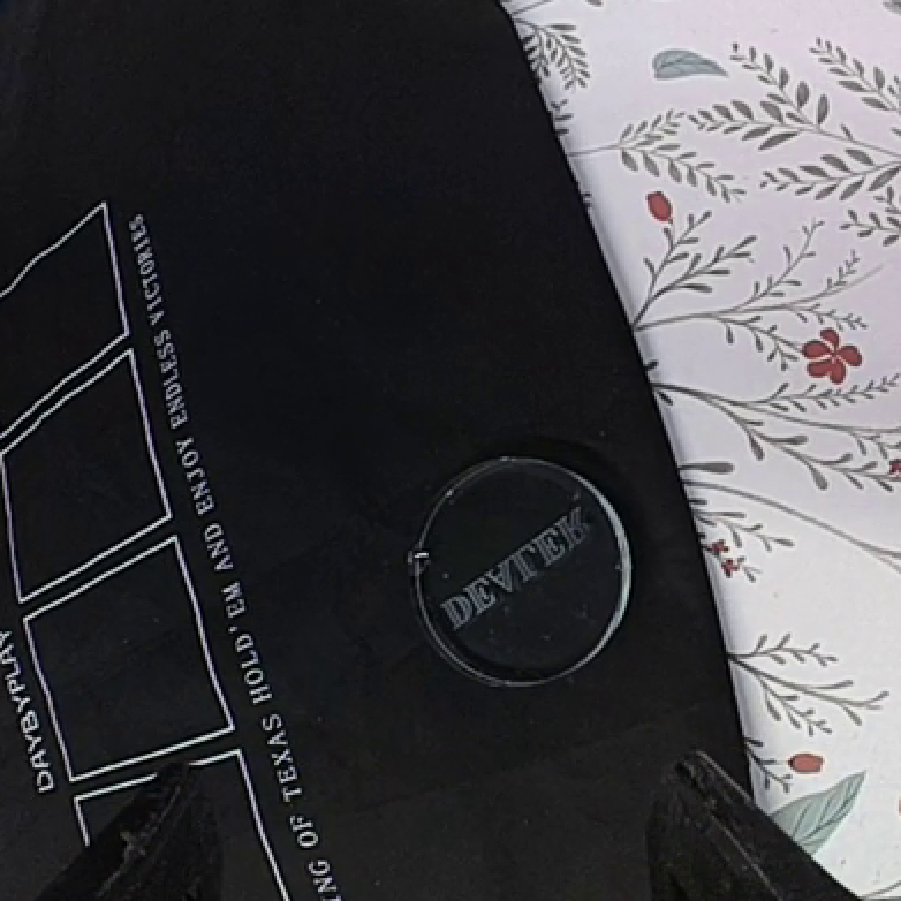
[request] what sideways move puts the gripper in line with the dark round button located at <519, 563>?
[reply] 2.4 centimetres right
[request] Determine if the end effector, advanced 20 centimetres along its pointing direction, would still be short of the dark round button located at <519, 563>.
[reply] No
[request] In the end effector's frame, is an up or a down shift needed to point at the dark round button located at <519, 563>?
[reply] Down
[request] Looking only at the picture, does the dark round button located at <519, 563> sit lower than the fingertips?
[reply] No
